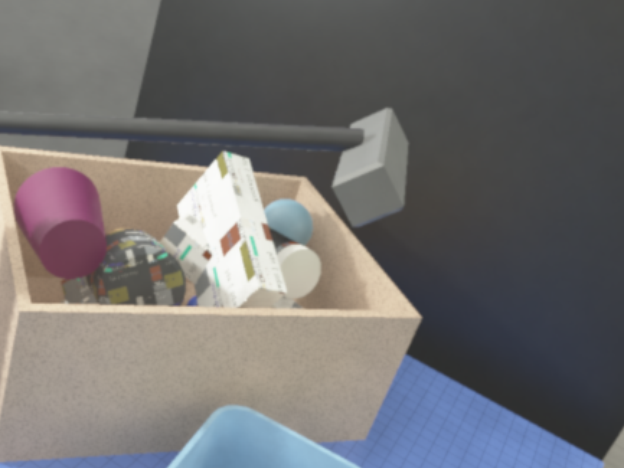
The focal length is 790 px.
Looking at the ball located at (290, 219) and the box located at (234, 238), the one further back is the ball.
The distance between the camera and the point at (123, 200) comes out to 93.7 centimetres.
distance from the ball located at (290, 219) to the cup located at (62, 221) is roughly 30.7 centimetres
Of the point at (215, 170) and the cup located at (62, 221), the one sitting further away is the point at (215, 170).
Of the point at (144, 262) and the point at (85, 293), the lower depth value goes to the point at (144, 262).
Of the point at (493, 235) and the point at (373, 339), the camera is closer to the point at (373, 339).
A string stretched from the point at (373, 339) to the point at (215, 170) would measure 24.7 centimetres.
